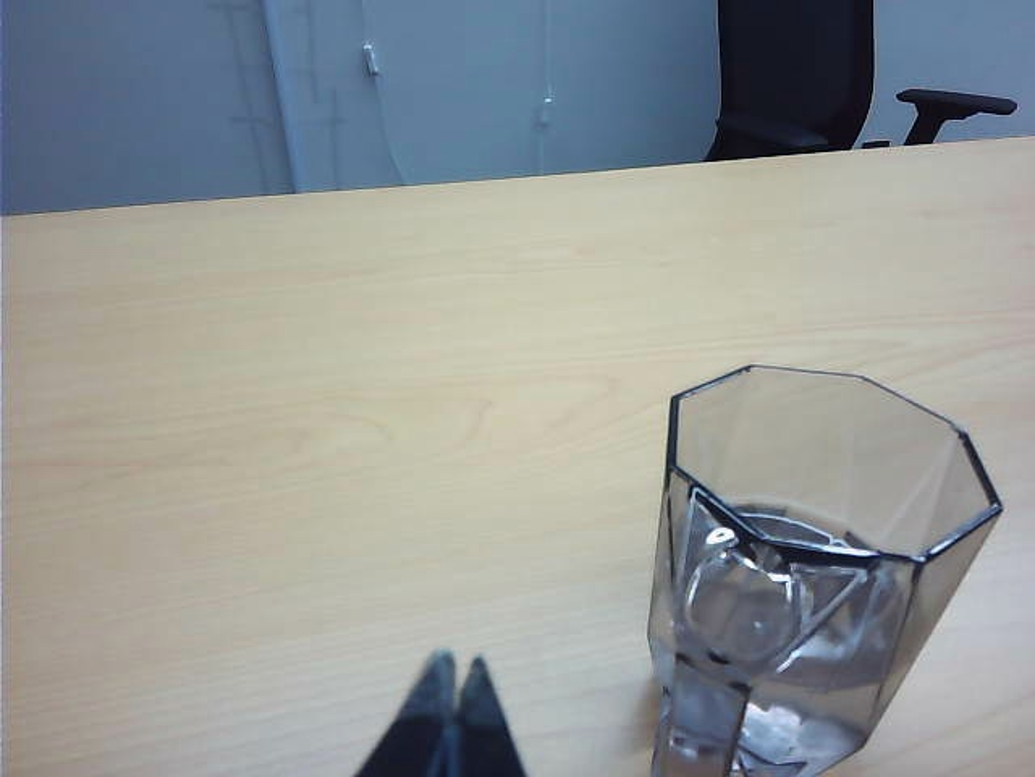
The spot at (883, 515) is 6.7 centimeters above the table.
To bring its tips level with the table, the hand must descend 13.3 centimeters.
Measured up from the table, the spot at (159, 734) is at 0.0 centimeters.
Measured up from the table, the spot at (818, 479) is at 6.8 centimeters.
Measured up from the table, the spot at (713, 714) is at 7.5 centimeters.
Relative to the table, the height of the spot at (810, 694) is 5.4 centimeters.
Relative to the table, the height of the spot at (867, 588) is 9.6 centimeters.
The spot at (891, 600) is 9.0 centimeters above the table.
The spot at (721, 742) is 6.6 centimeters above the table.
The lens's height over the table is 21.7 centimeters.
